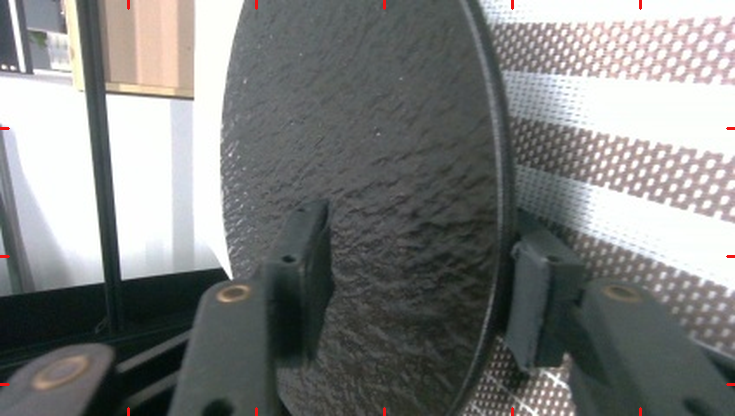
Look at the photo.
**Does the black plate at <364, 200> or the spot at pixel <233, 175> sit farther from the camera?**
The spot at pixel <233, 175>.

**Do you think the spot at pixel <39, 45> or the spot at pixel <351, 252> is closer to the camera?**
The spot at pixel <351, 252>.

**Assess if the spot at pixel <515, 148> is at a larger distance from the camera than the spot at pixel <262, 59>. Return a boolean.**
False

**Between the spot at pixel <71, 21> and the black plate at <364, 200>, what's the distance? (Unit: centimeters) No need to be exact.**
124 cm.

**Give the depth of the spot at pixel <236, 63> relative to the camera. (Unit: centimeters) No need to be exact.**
21 cm.

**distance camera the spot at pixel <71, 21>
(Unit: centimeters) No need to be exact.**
98 cm.

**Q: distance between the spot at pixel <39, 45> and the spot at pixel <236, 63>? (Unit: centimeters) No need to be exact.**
168 cm.

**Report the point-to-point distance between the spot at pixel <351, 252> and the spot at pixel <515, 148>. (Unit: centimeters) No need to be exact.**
8 cm.

